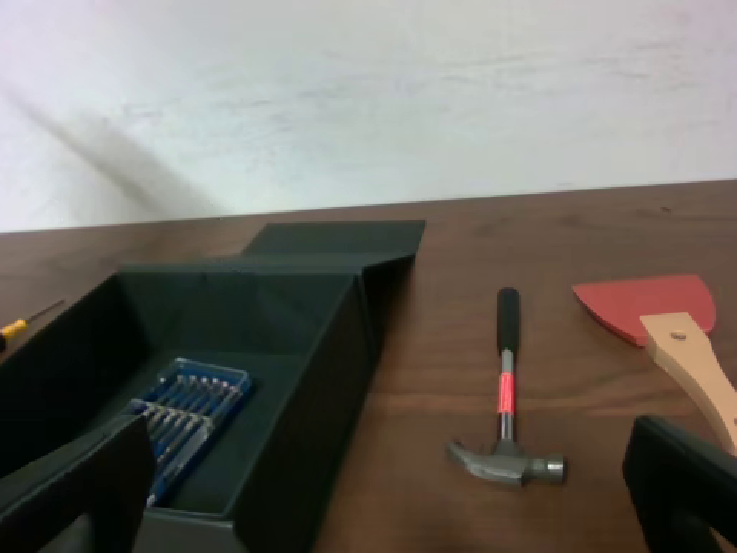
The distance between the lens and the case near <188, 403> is 343 mm.
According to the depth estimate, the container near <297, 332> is 370 mm from the camera.
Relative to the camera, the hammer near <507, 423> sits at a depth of 292 mm.
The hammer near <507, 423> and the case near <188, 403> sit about 211 mm from each other.
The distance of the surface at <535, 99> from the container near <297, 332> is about 365 mm.
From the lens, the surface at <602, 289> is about 380 mm away.
